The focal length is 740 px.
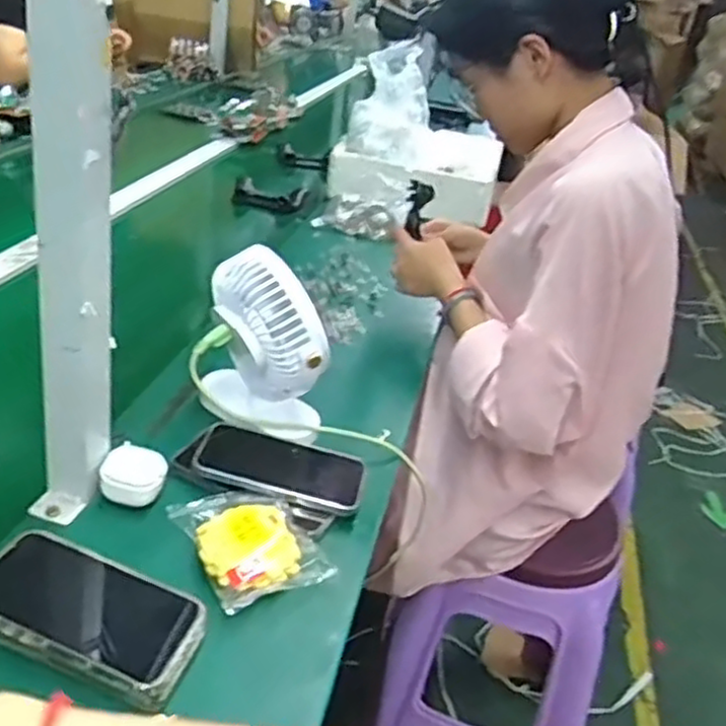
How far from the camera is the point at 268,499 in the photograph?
67.1 centimetres

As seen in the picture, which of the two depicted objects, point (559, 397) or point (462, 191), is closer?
point (559, 397)

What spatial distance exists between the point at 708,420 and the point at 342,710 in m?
1.611

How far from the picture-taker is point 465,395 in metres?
0.900

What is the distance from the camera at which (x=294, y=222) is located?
4.939 feet

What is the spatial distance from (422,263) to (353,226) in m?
0.411

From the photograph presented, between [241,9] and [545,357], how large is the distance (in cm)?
229.6

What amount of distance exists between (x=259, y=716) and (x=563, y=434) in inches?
19.53

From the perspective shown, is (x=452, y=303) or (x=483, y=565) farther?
(x=483, y=565)

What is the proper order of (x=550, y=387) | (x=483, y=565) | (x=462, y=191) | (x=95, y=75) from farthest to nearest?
1. (x=462, y=191)
2. (x=483, y=565)
3. (x=550, y=387)
4. (x=95, y=75)

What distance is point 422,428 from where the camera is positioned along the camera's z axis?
3.319 ft

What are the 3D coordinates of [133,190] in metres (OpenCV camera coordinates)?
(-0.581, -0.437, 1.809)

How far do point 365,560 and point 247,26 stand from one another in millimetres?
2507

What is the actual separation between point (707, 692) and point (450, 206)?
1145 mm

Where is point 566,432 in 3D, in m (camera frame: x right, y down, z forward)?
(0.237, 0.080, 0.898)

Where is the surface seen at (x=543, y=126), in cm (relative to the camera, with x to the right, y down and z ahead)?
(22.5, -29.5, 92.3)

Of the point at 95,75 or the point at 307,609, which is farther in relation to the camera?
the point at 307,609

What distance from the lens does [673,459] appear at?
2235 mm

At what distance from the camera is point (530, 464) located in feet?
3.128

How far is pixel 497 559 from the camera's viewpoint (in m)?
1.043

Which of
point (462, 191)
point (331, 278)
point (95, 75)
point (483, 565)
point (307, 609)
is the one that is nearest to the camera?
point (95, 75)

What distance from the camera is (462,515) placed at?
100.8 cm

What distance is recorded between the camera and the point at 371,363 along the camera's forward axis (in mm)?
952
